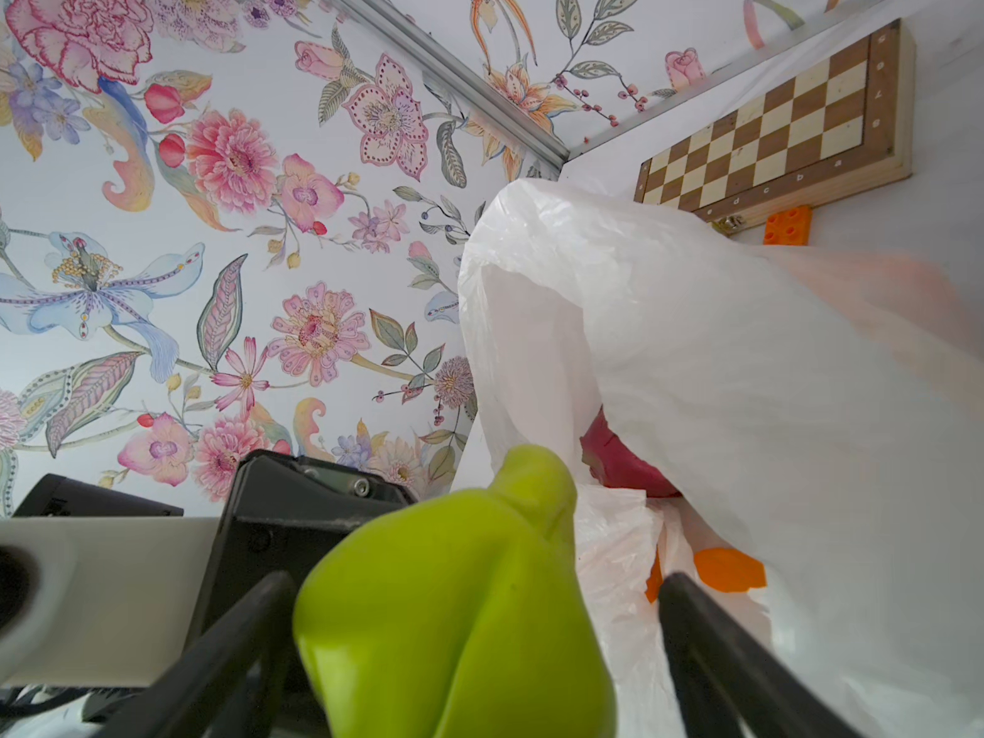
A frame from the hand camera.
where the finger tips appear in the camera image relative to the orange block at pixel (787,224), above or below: below
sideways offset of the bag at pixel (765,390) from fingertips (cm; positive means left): -10.4
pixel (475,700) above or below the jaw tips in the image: below
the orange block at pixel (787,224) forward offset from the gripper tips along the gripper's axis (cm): 31.2
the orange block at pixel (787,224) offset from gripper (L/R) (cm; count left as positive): -28.0
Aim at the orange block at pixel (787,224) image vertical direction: up
